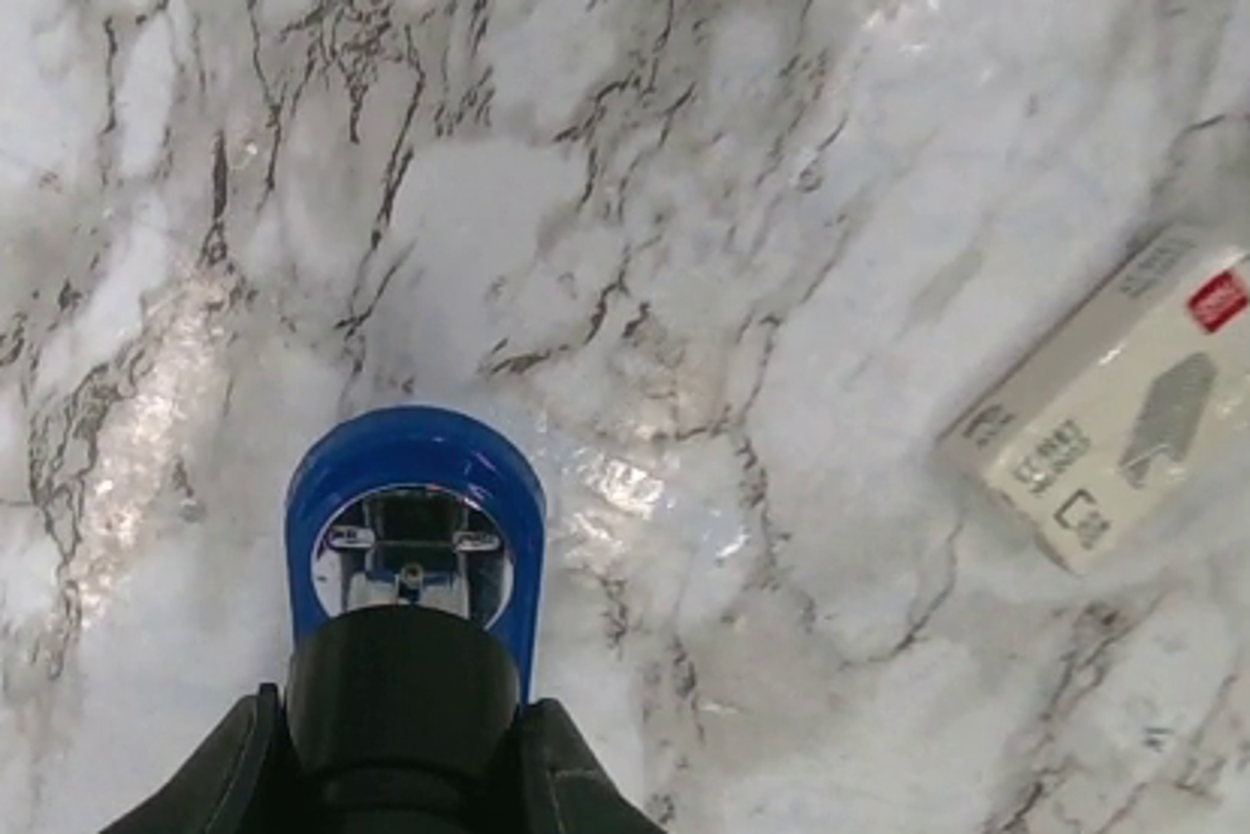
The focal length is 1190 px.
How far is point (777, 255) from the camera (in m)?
0.203
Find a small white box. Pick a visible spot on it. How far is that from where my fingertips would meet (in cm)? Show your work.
Where the fingertips would meet: pixel (407, 729), depth ~ 14.9 cm
Small white box: pixel (1185, 352), depth ~ 19.7 cm
Ahead = object depth - fingertip depth = 19.7 - 14.9 = 4.8 cm
Right of the fingertips ~ 12.9 cm
Down from the fingertips ~ -5.7 cm
Total distance = sqrt(ahead**2 + right**2 + down**2) = sqrt(4.8**2 + 12.9**2 + (-5.7)**2) = 14.9 cm
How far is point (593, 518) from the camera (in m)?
0.219
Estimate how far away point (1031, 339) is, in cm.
21.1
